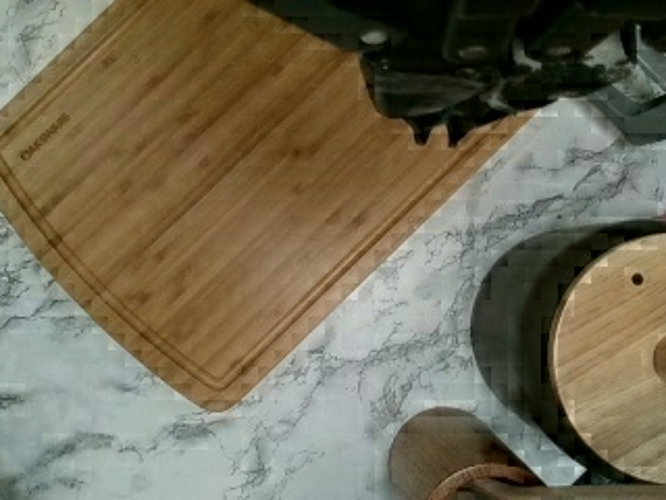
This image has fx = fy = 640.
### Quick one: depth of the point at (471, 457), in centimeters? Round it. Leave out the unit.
40

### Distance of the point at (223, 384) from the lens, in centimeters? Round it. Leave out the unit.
51

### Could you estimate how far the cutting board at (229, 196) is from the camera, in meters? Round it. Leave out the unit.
0.50

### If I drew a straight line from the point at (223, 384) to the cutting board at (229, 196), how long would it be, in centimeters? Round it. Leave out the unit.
15

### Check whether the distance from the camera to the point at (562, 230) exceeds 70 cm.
No

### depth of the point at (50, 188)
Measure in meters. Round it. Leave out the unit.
0.51

